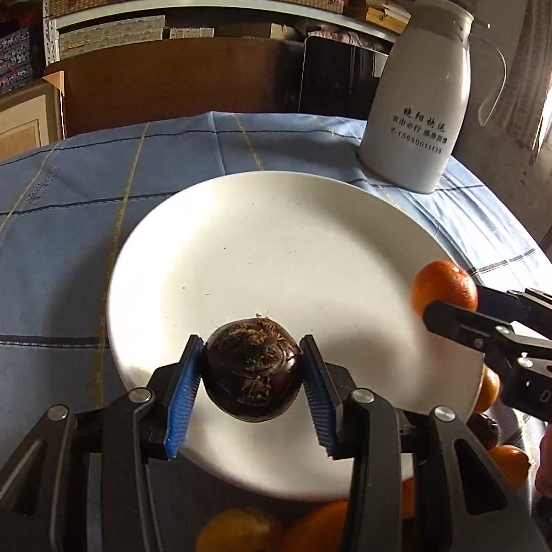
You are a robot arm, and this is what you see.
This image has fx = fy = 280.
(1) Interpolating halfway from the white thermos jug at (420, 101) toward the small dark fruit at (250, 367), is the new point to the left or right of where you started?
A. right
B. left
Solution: B
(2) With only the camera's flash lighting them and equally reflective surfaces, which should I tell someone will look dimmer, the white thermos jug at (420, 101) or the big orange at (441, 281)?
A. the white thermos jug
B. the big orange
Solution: A
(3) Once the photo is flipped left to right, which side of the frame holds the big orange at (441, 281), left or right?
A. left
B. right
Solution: A
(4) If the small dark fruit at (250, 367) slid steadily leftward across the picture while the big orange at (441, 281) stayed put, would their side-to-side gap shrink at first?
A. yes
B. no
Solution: B
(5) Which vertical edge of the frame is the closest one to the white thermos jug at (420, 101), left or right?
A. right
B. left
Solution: A
